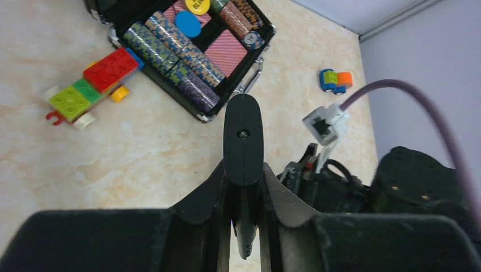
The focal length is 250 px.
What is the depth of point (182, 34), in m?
0.414
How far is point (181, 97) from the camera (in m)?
0.406
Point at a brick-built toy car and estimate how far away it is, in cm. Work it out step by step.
Pixel: (336, 81)
Edges: (320, 82), (351, 82)
Apparent size = 351 − 320 = 31 px
Physical size ≈ 8.9 cm
Distance = focal length × physical size / apparent size = 250 × 8.9 / 31 = 71.8 cm
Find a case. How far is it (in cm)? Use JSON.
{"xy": [115, 12], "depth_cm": 36.0}
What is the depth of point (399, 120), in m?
0.794
